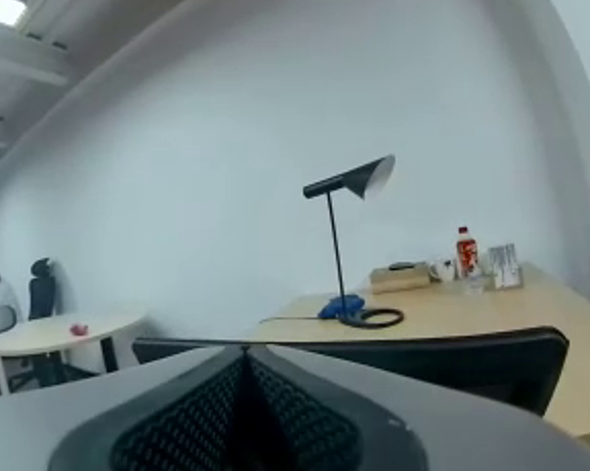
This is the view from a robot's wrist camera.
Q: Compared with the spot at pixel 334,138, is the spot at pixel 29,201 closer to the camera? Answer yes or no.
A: no
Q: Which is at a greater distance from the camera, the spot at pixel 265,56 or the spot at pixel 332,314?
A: The spot at pixel 265,56 is farther.
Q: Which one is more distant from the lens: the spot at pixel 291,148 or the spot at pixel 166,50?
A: My answer is the spot at pixel 166,50.
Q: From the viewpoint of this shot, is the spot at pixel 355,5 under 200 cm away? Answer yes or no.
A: yes
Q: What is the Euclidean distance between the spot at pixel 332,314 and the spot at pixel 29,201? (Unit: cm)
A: Looks like 355 cm.
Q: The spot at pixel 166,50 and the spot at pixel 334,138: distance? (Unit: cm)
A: About 137 cm.
